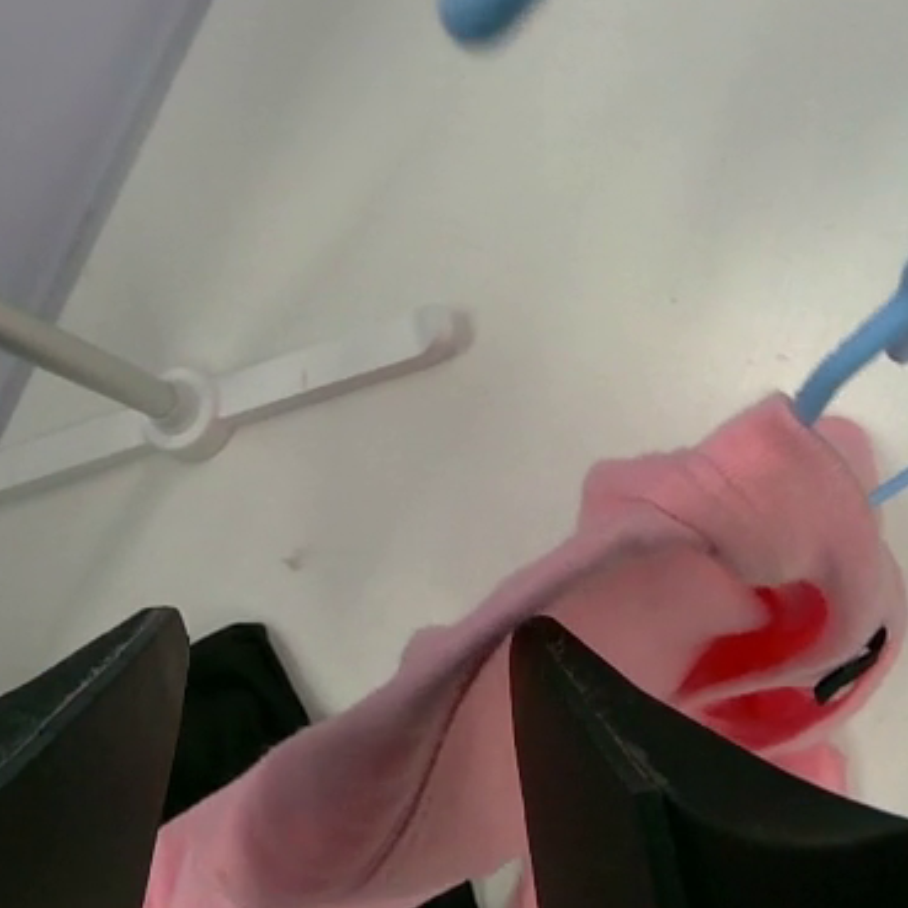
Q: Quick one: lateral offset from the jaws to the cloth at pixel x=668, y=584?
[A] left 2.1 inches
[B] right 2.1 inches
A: [B] right 2.1 inches
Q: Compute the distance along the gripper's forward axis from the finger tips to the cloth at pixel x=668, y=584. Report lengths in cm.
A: 1.1 centimeters
